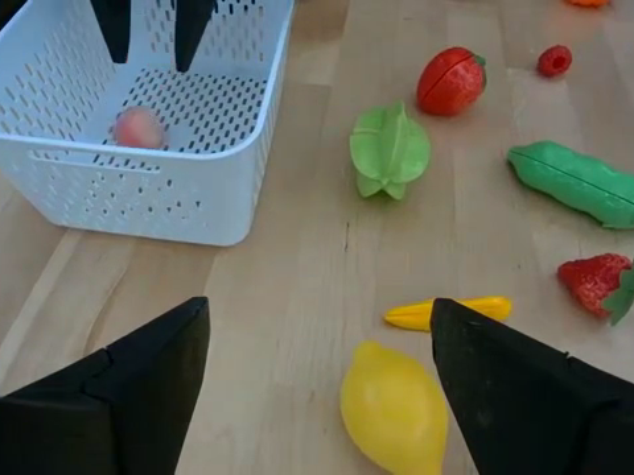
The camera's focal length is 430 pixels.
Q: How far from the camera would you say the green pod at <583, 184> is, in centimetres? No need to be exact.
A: approx. 27 centimetres
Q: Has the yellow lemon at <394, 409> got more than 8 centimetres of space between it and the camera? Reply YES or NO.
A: YES
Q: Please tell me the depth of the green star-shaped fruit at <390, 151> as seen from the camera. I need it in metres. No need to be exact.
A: approx. 0.25 metres
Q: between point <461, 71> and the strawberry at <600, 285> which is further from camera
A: point <461, 71>
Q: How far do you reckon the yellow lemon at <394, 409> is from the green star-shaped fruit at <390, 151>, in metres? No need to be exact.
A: approx. 0.14 metres
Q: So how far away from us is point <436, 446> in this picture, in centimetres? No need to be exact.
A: approx. 17 centimetres
